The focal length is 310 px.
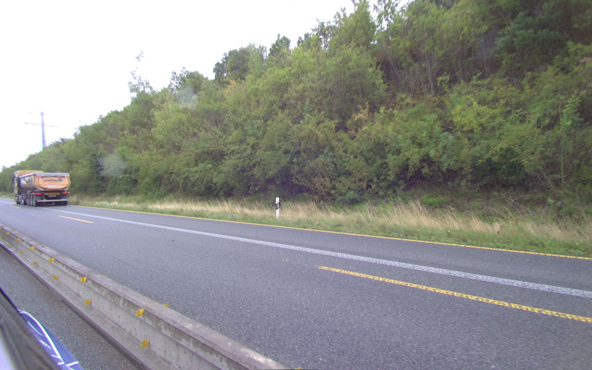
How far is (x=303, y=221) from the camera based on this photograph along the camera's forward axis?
11.8 metres

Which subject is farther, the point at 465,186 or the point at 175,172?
the point at 175,172

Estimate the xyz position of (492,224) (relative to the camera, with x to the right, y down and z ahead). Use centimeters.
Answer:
(536, 105, 818)

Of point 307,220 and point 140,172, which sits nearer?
point 307,220

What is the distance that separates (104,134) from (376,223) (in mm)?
55377

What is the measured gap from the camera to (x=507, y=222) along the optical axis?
325 inches

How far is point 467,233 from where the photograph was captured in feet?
26.6

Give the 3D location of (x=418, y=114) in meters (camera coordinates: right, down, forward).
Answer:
(5.79, -3.05, 13.99)

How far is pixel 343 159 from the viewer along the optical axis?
14.5 m

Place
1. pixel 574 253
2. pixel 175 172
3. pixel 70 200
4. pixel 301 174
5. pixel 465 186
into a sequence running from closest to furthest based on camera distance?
1. pixel 574 253
2. pixel 465 186
3. pixel 301 174
4. pixel 175 172
5. pixel 70 200

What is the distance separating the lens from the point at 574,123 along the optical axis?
8.97 m

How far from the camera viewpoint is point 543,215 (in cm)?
906

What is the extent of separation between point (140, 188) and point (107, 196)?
830 cm

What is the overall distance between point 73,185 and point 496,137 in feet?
101

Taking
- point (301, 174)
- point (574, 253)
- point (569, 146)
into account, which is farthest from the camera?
point (301, 174)

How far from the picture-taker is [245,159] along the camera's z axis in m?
18.0

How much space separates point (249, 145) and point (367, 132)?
740cm

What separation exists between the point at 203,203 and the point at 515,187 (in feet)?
56.9

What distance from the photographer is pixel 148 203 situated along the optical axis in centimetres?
2410

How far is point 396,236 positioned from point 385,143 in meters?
5.59

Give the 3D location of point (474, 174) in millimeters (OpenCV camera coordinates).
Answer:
(6430, -308, 10825)

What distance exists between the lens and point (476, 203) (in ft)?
35.3

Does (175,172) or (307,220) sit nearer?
(307,220)
